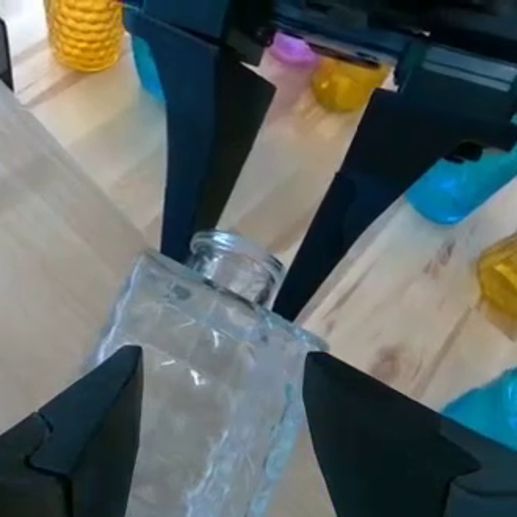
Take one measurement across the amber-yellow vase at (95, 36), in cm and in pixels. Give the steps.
Physical size ≈ 5.9 cm
Edges: (49, 36), (122, 36)
Apparent size = 122 - 49 = 73 px
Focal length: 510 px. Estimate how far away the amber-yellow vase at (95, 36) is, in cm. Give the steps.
Distance from the camera = focal length · physical size / apparent size = 510 · 5.9 / 73 = 41.2 cm
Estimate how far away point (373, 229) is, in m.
0.400
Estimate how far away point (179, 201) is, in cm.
13.4
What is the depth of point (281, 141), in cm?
41.9
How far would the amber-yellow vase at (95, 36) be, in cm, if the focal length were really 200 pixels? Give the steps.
Distance from the camera = focal length · physical size / apparent size = 200 · 5.9 / 73 = 16.2 cm
